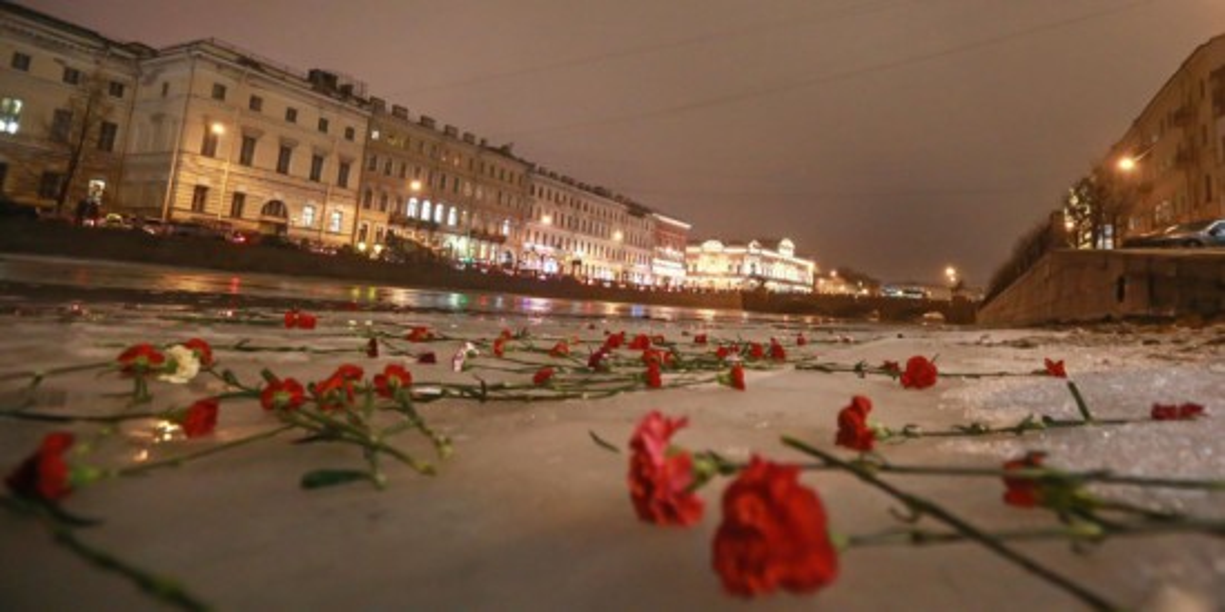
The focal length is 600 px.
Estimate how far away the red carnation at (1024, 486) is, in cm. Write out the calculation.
Edges: (1029, 450), (1029, 508)
Real size ~ 8.6 cm
Size in the image = 508 - 450 = 58 px
Distance = focal length * real size / size in the image = 600 * 8.6 / 58 = 89.0 cm
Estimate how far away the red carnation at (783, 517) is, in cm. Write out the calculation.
Edges: (759, 455), (759, 595)
Real size ~ 14.0 cm
Size in the image = 595 - 455 = 140 px
Distance = focal length * real size / size in the image = 600 * 14.0 / 140 = 60.0 cm
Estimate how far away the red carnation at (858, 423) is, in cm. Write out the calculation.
Edges: (858, 394), (858, 451)
Real size ~ 12.3 cm
Size in the image = 451 - 394 = 57 px
Distance = focal length * real size / size in the image = 600 * 12.3 / 57 = 129.5 cm
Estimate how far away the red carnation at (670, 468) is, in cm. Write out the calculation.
Edges: (650, 411), (671, 525)
Real size ~ 15.4 cm
Size in the image = sqrt((671 - 650)**2 + (525 - 411)**2) = 116 px
Distance = focal length * real size / size in the image = 600 * 15.4 / 116 = 79.7 cm
